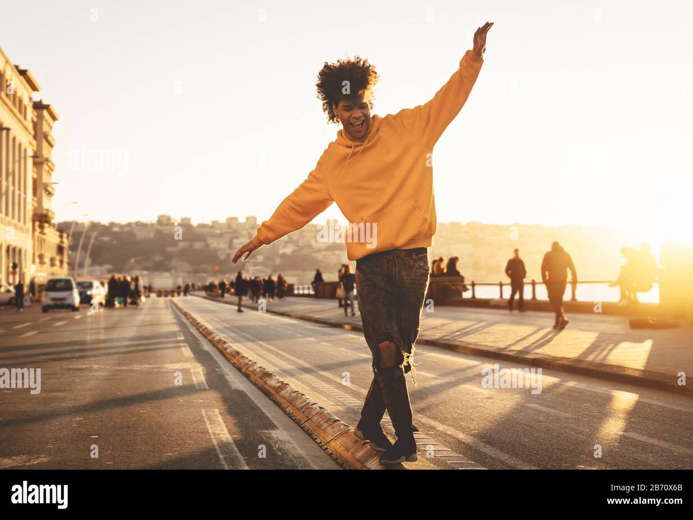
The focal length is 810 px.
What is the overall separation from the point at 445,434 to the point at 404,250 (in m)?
2.10

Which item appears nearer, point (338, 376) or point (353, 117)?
point (353, 117)

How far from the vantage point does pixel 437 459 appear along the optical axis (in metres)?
5.01

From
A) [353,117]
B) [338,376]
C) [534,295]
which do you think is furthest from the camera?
[534,295]

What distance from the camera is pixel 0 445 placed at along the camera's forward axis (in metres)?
5.85

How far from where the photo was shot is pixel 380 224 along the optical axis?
4543mm

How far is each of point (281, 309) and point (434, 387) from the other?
88.9ft

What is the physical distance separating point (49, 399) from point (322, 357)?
201 inches

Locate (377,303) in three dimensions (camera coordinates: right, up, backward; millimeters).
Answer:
(177, -243, -4551)

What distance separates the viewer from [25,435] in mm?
6270

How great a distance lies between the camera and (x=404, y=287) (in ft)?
15.0

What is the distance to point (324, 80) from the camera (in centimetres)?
484

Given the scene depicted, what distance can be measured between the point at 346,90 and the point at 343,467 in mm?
2248

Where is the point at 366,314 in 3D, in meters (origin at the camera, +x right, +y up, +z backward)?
(0.12, -0.31, -4.62)

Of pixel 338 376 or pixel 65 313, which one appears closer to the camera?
pixel 338 376

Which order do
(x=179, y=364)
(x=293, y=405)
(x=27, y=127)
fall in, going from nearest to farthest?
1. (x=293, y=405)
2. (x=179, y=364)
3. (x=27, y=127)

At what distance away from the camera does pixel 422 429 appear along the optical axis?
20.6 feet

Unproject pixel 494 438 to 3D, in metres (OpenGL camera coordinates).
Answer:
(1.08, -1.30, -5.89)

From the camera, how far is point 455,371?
34.6 ft

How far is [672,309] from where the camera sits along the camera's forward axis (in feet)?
57.1

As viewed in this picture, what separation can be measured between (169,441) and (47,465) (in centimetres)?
100

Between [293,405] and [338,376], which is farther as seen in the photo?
[338,376]

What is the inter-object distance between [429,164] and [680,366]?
6.52m
